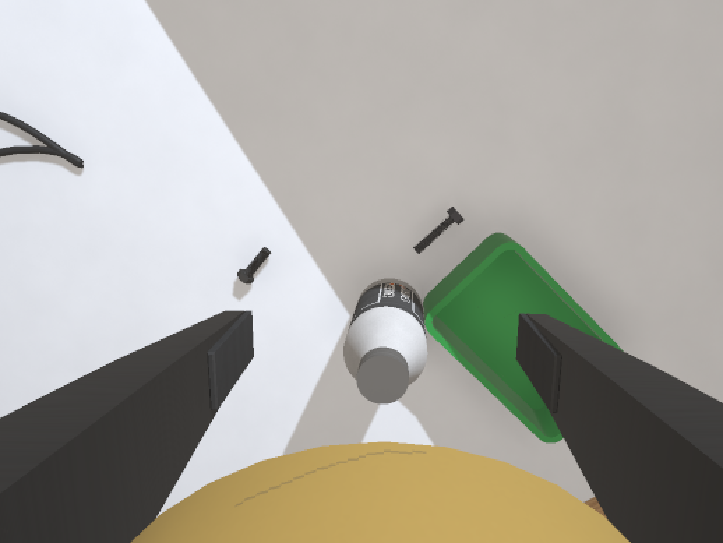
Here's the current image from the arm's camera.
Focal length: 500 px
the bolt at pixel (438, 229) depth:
38.5 centimeters.
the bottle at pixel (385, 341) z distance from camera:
30.0 centimeters.
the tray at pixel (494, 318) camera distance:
40.3 centimeters.
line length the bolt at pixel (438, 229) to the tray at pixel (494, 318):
8.9 centimeters.
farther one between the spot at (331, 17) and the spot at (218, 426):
The spot at (218, 426).
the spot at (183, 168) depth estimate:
40.1 centimeters.
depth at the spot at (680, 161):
36.5 centimeters.
